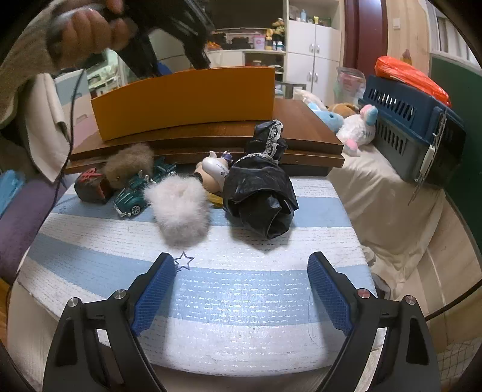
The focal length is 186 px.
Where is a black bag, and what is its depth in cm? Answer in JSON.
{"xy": [262, 193], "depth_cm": 11.5}
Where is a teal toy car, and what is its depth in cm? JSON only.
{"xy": [135, 193], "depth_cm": 14.7}
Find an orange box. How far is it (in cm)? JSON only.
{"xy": [187, 100], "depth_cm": 18.0}
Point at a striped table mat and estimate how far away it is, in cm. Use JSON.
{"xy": [241, 301], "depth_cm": 10.0}
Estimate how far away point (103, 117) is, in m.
0.17
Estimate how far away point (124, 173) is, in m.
0.15
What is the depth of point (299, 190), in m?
0.17
